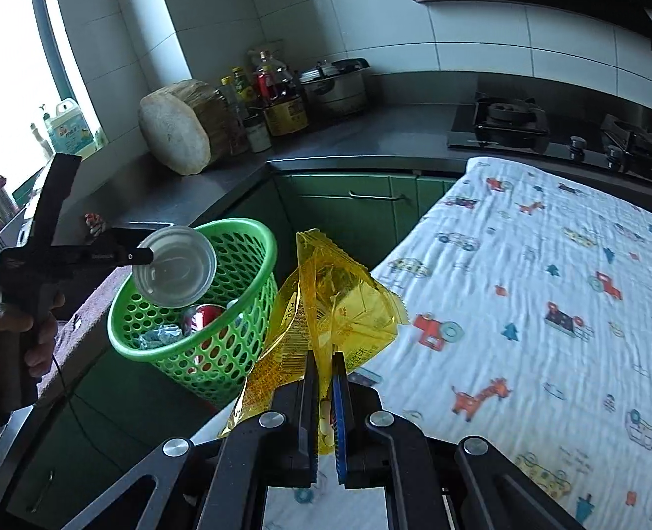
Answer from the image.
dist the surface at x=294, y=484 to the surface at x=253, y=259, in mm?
445 mm

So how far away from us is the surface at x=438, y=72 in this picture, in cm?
83.4 cm

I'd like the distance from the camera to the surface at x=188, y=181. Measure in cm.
81.4 cm

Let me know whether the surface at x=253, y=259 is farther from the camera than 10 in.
yes

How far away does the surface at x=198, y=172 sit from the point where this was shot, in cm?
84.0 cm

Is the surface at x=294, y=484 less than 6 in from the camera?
yes

